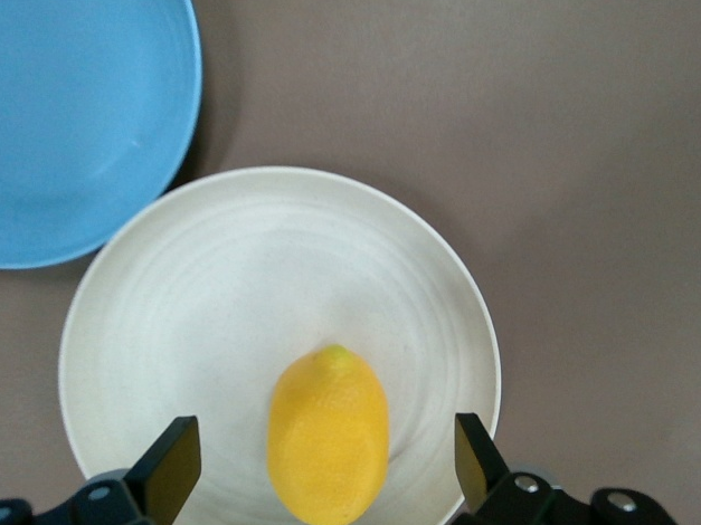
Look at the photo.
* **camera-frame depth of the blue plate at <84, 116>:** 22.8 centimetres
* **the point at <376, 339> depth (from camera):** 23.6 centimetres
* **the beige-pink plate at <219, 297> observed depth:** 23.3 centimetres
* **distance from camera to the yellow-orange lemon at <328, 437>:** 19.2 centimetres
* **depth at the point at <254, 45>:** 23.2 centimetres
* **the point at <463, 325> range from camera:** 22.2 centimetres
